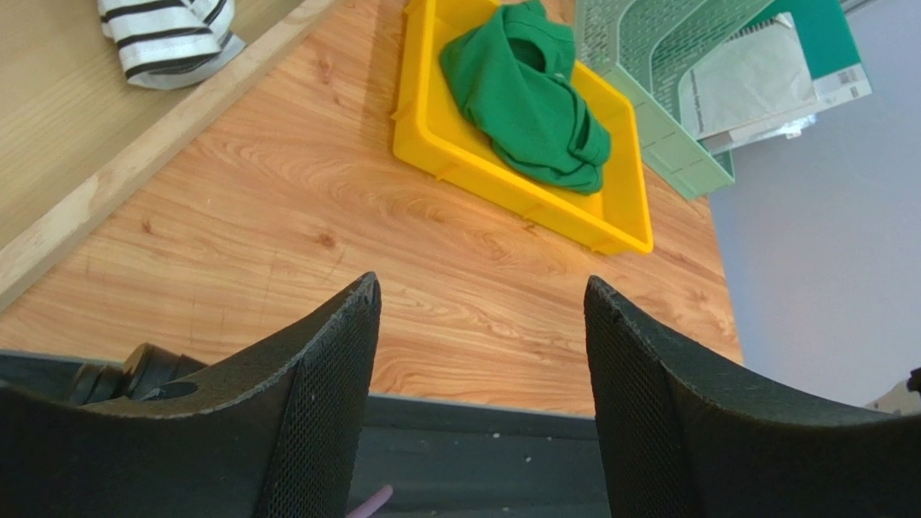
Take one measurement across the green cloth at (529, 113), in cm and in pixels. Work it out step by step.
Real size ≈ 21.0 cm
Opposite edges: (494, 14), (554, 184)
Size in the image = √((554 - 494)² + (184 - 14)²) = 180 px
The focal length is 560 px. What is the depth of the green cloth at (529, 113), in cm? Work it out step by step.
Distance = focal length × real size / size in the image = 560 × 21.0 / 180 = 65.3 cm
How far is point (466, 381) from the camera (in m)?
0.507
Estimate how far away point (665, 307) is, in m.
0.802
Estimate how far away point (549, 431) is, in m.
0.556
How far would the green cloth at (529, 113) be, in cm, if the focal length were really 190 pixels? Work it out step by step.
Distance = focal length × real size / size in the image = 190 × 21.0 / 180 = 22.2 cm
